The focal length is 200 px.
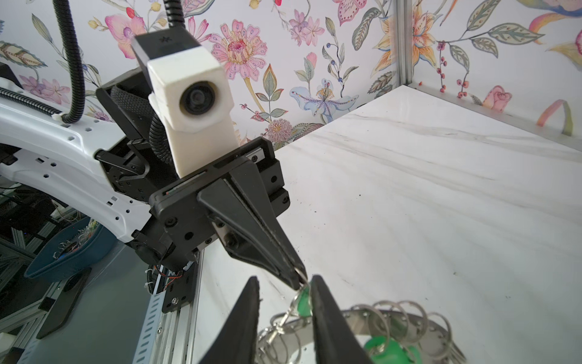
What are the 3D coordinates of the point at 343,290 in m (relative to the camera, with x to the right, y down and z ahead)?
(0.095, 0.173, 0.319)

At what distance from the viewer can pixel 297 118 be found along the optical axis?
70.7 cm

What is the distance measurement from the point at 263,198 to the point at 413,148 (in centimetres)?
45.1

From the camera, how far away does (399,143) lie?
48.7 centimetres

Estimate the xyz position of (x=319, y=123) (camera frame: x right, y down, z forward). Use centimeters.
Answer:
(13.0, -16.3, 73.1)

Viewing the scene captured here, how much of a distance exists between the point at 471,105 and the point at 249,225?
0.649m

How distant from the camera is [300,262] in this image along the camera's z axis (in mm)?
112

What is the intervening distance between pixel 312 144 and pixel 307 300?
0.540 m

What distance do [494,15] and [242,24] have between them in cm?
54.3

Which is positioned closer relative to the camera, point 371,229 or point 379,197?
point 371,229

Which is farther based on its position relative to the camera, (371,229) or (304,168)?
(304,168)

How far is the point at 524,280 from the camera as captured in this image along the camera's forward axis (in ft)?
0.817

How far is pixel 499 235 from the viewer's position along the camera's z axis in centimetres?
28.9

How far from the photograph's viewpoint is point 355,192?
439mm

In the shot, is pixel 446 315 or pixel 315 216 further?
pixel 315 216

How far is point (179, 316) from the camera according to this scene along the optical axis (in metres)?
0.398

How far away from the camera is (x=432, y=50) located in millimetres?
557
